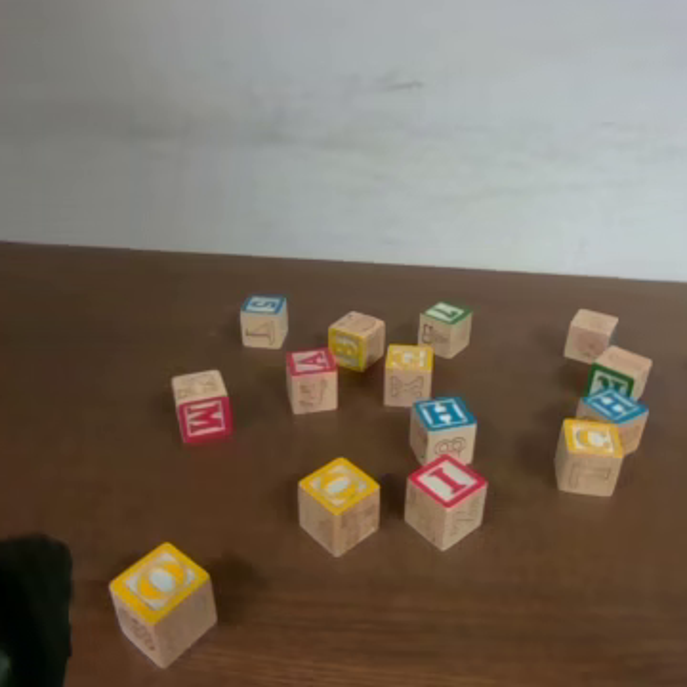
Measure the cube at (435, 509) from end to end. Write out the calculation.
Physical size ~ 4.3 cm
Edges: (415, 530), (473, 472)
Size in pixels = sqrt((473 - 415)**2 + (530 - 472)**2) = 82 px
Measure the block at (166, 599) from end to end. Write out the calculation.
Physical size ~ 4.0 cm
Edges: (127, 634), (202, 569)
Size in pixels = sqrt((202 - 127)**2 + (634 - 569)**2) = 99 px
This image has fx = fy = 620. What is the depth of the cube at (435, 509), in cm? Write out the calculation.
Depth = focal length * physical size / size in pixels = 620 * 4.3 / 82 = 32.5 cm
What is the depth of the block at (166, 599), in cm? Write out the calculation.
Depth = focal length * physical size / size in pixels = 620 * 4.0 / 99 = 25.1 cm
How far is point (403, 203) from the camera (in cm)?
60.8
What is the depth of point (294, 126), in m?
0.580
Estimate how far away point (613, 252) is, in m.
0.613
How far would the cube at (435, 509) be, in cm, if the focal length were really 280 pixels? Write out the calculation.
Depth = focal length * physical size / size in pixels = 280 * 4.3 / 82 = 14.7 cm
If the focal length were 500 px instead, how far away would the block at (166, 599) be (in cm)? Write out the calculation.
Depth = focal length * physical size / size in pixels = 500 * 4.0 / 99 = 20.2 cm
